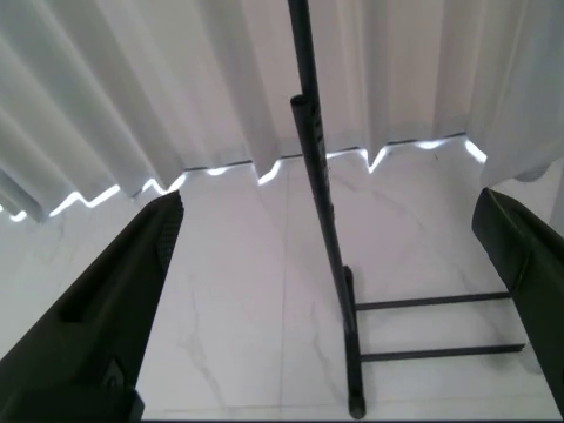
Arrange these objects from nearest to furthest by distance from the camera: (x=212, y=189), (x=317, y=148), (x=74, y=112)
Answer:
(x=317, y=148) < (x=74, y=112) < (x=212, y=189)

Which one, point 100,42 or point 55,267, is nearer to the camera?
point 100,42

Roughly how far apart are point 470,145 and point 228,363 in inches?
44.09

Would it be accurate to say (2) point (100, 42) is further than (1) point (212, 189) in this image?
No

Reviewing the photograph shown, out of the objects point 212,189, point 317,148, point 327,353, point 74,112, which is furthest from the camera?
point 212,189

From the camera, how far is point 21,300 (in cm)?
136.0

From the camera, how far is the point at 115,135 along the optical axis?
1.406 meters

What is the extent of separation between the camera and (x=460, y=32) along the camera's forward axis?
3.637ft

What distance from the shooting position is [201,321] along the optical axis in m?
1.164

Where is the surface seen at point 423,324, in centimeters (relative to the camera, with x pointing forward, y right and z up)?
(101.7, 38.4, -30.9)

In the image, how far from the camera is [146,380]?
1066 millimetres

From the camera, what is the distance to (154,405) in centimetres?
103.3

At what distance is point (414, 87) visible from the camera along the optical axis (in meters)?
1.261

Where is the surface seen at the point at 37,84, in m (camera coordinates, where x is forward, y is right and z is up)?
(1.233, -0.778, 0.405)

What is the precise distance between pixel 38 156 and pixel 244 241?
2.805 ft

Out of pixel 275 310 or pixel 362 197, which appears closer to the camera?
pixel 275 310

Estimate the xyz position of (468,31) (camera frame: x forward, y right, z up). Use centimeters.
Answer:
(111.1, 55.6, 53.9)

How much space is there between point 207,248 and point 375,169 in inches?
26.43

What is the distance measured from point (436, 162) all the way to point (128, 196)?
1202mm

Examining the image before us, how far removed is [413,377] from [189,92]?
1.100 m

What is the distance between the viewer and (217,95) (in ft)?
4.267

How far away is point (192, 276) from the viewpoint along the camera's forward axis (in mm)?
1273

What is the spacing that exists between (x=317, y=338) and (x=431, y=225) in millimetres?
516
